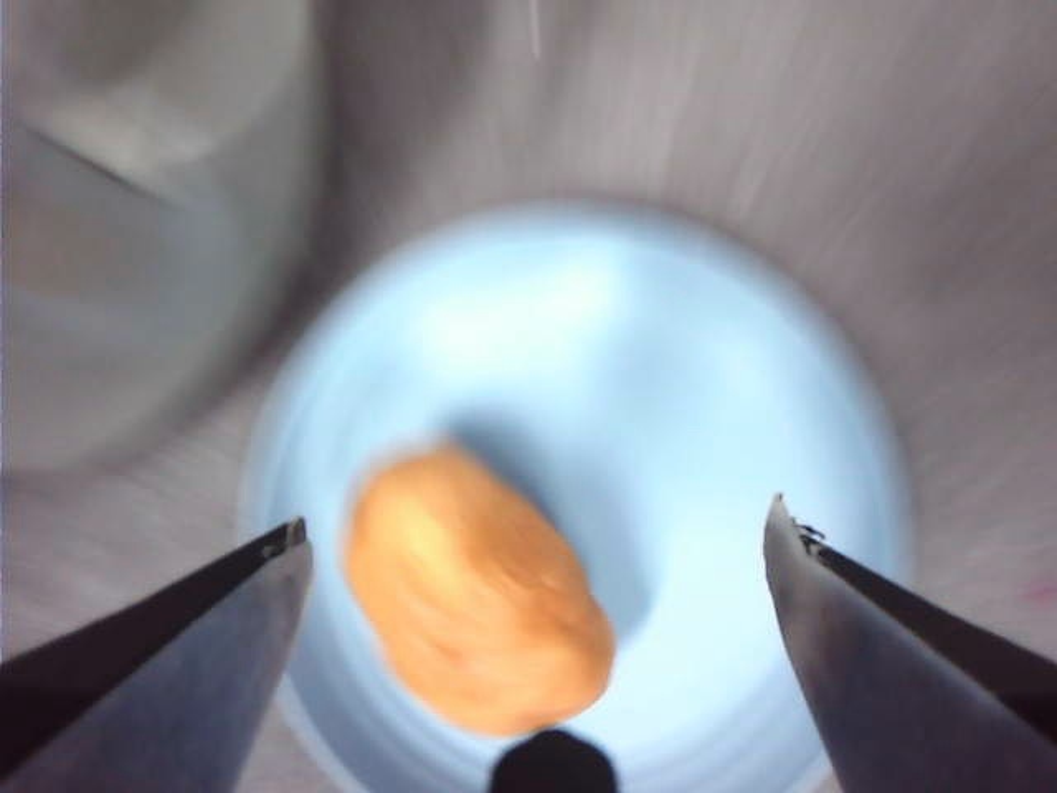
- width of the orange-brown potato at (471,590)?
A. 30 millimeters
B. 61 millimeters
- B. 61 millimeters
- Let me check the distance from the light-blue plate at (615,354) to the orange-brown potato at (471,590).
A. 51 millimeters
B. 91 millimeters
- B. 91 millimeters
